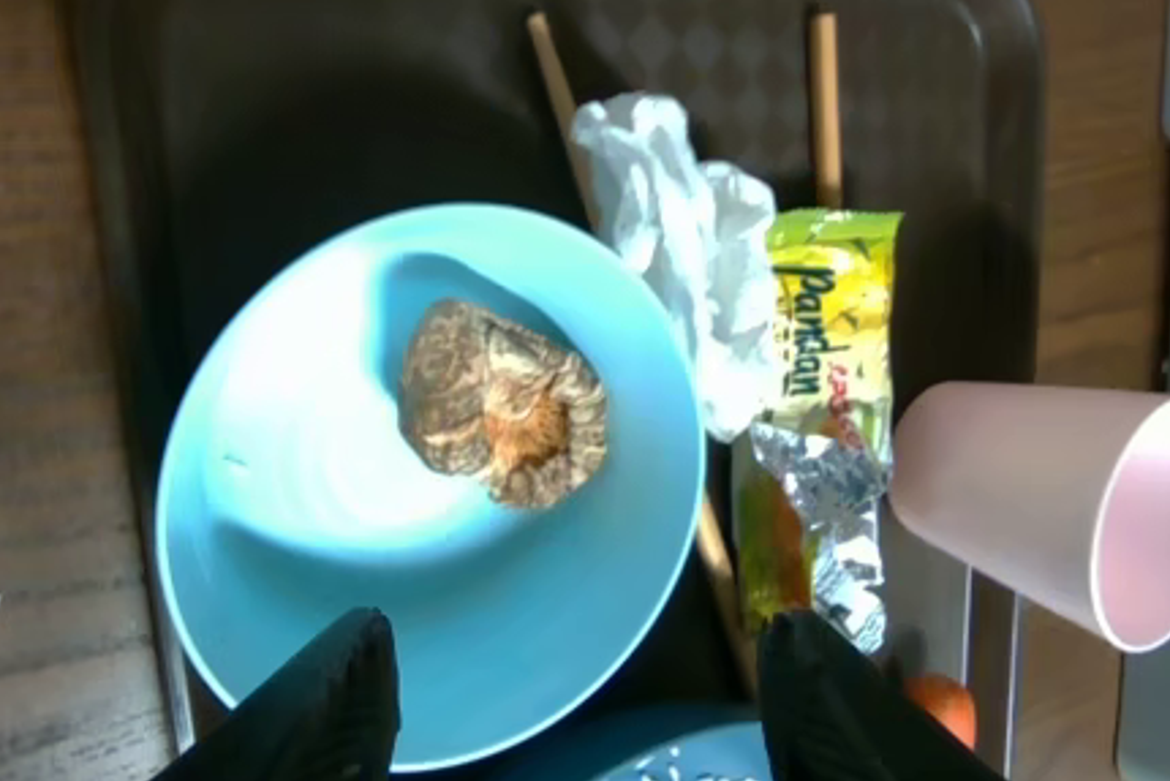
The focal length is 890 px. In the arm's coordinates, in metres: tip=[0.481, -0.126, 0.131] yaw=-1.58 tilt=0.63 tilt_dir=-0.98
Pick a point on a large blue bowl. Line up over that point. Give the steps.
Large blue bowl: pixel (314, 529)
Spot straight below the gripper: (291, 426)
Offset right in the picture ≈ 0.004 m
Offset up in the picture ≈ -0.026 m
Picture right, in the arm's axes = (cos(yaw), sin(yaw)) = (cos(-1.58), sin(-1.58)) = (-0.009, -1.000)
Picture up, in the arm's axes = (-sin(yaw), cos(yaw)) = (1.000, -0.009)
Move = offset right × picture right + offset up × picture up = 0.004 × (-0.009, -1.000) + (-0.026) × (1.000, -0.009) = (-0.026, -0.004) m
New position = tip + move = (0.481, -0.126) + (-0.026, -0.004) = (0.455, -0.130) m
Length of the move = √((-0.026)² + (-0.004)²) = 0.026 m
Lined up before the move (within 0.02 m)? 0.026 ≥ 0.02, so no
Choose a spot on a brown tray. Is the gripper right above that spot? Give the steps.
Brown tray: pixel (314, 96)
Spot straight below the gripper: (291, 426)
Offset right in the picture ≈ 0.007 m
Offset up in the picture ≈ 0.076 m
Picture right, in the arm's axes = (cos(yaw), sin(yaw)) = (cos(-1.58), sin(-1.58)) = (-0.009, -1.000)
Picture up, in the arm's axes = (-sin(yaw), cos(yaw)) = (1.000, -0.009)
Move = offset right × picture right + offset up × picture up = 0.007 × (-0.009, -1.000) + 0.076 × (1.000, -0.009) = (0.076, -0.008) m
New position = tip + move = (0.481, -0.126) + (0.076, -0.008) = (0.557, -0.134) m
Length of the move = √(0.076² + (-0.008)²) = 0.076 m
Lined up (within 0.02 m)? 0.076 ≥ 0.02, so no
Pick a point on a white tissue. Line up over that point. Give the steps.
White tissue: pixel (689, 208)
Spot straight below the gripper: (291, 426)
Offset right in the picture ≈ 0.075 m
Offset up in the picture ≈ 0.052 m
Picture right, in the arm's axes = (cos(yaw), sin(yaw)) = (cos(-1.58), sin(-1.58)) = (-0.009, -1.000)
Picture up, in the arm's axes = (-sin(yaw), cos(yaw)) = (1.000, -0.009)
Move = offset right × picture right + offset up × picture up = 0.075 × (-0.009, -1.000) + 0.052 × (1.000, -0.009) = (0.051, -0.075) m
New position = tip + move = (0.481, -0.126) + (0.051, -0.075) = (0.532, -0.201) m
Length of the move = √(0.051² + (-0.075)²) = 0.091 m
Lined up before the move (within 0.02 m)? 0.091 ≥ 0.02, so no
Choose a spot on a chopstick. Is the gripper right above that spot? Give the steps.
Chopstick: pixel (550, 72)
Spot straight below the gripper: (291, 426)
Offset right in the picture ≈ 0.066 m
Offset up in the picture ≈ 0.087 m
Picture right, in the arm's axes = (cos(yaw), sin(yaw)) = (cos(-1.58), sin(-1.58)) = (-0.009, -1.000)
Picture up, in the arm's axes = (-sin(yaw), cos(yaw)) = (1.000, -0.009)
Move = offset right × picture right + offset up × picture up = 0.066 × (-0.009, -1.000) + 0.087 × (1.000, -0.009) = (0.086, -0.067) m
New position = tip + move = (0.481, -0.126) + (0.086, -0.067) = (0.567, -0.193) m
Length of the move = √(0.086² + (-0.067)²) = 0.109 m
Lined up (within 0.02 m)? 0.109 ≥ 0.02, so no
